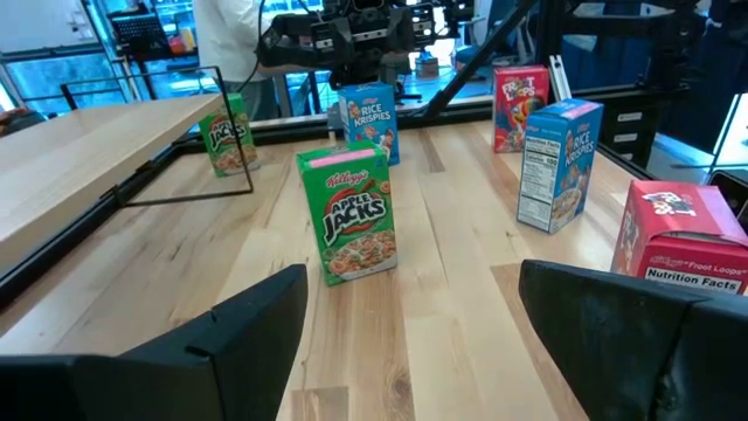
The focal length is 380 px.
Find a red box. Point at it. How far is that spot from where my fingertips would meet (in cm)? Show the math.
Where the fingertips would meet: at (412, 280), depth ~ 11.0 cm
Red box: at (520, 82), depth ~ 54.5 cm
Ahead = object depth - fingertip depth = 54.5 - 11.0 = 43.5 cm
Right of the fingertips ~ 19.8 cm
Down from the fingertips ~ -20.9 cm
Straight-line distance = sqrt(ahead**2 + right**2 + down**2) = sqrt(43.5**2 + 19.8**2 + (-20.9)**2) = 52.2 cm
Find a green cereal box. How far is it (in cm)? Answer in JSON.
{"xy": [344, 171], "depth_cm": 31.2}
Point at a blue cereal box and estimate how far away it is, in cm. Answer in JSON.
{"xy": [562, 133], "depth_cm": 34.5}
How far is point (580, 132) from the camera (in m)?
0.360
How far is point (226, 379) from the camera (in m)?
0.063
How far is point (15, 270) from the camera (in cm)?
41.6
